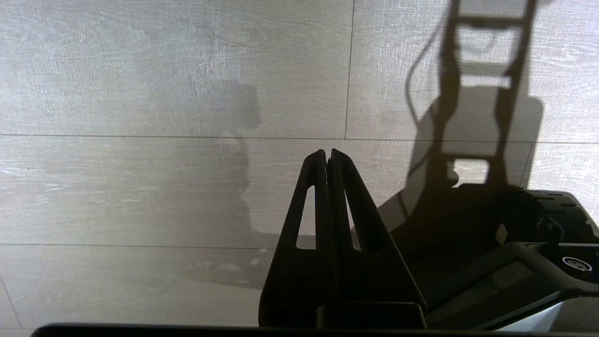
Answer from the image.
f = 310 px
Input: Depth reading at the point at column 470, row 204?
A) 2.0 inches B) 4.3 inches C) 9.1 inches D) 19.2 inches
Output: D
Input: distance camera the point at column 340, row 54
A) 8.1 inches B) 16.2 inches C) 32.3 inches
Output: B
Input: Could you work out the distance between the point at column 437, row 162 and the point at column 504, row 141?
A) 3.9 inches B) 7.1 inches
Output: A
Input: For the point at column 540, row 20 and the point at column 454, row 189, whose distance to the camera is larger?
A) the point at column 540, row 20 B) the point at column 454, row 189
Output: B
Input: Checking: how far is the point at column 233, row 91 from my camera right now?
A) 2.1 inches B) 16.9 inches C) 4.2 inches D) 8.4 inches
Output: B
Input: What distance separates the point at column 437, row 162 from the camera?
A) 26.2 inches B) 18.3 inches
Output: B
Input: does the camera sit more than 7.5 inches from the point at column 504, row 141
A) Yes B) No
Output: A
